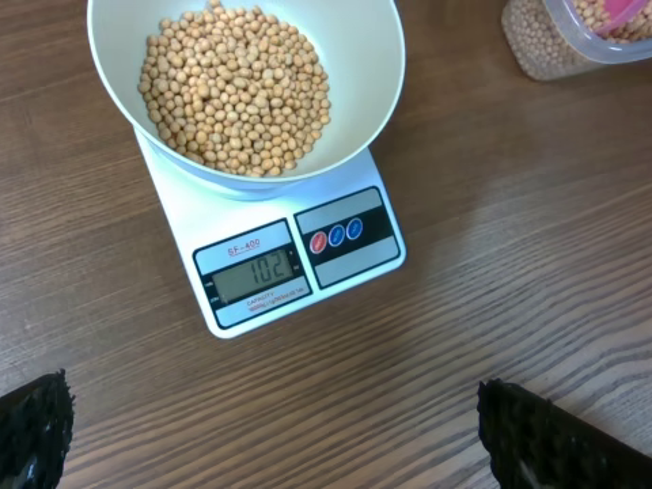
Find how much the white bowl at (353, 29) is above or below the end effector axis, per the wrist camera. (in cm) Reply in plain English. A correction of 7.3 cm up.
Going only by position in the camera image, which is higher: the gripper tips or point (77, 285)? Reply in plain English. In the camera image, point (77, 285) appears higher than the gripper tips.
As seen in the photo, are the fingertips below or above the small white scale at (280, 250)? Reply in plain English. The fingertips appear below the small white scale at (280, 250) in the photo.
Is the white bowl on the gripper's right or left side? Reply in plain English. From what I can see, right.
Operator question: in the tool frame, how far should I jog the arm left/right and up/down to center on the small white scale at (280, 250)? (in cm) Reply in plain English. Move the gripper 0.4 cm to the left and 6.3 cm down.
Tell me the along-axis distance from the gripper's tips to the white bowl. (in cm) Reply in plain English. Around 23.8 cm forward.
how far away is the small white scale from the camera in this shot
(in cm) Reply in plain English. Looks like 29.9 cm.
